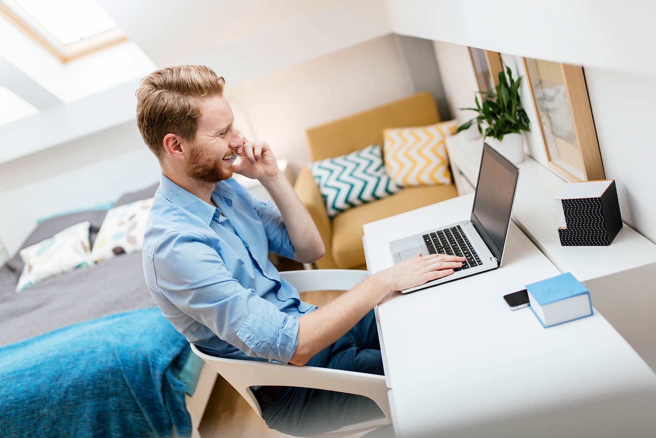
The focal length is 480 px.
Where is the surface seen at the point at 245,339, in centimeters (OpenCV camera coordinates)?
(-18, 27, 108)

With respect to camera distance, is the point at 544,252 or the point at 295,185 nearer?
the point at 544,252

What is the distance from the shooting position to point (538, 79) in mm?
1502

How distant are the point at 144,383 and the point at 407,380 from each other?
1122 millimetres

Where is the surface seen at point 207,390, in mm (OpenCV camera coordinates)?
(-501, 713, 2004)

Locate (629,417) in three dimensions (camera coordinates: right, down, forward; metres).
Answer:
(0.24, 0.16, 0.38)

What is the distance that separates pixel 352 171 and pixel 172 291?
179cm

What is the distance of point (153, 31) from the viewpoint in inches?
96.3

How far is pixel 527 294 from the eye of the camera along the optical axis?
3.34 ft

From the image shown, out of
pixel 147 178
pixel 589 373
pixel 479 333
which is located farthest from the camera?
pixel 147 178

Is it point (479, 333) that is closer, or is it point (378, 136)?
point (479, 333)

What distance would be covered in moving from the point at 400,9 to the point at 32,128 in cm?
246

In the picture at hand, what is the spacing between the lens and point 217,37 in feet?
8.73

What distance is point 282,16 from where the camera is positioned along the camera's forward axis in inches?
103

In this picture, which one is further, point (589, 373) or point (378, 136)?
point (378, 136)

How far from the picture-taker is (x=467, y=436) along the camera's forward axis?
0.69 feet

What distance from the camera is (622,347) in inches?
31.9

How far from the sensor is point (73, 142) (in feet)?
11.5

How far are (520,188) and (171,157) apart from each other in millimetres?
1092

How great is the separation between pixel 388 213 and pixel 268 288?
127cm

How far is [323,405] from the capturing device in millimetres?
1230

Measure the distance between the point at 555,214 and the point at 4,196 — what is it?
3798 mm

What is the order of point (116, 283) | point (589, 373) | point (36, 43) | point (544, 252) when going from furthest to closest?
point (36, 43), point (116, 283), point (544, 252), point (589, 373)
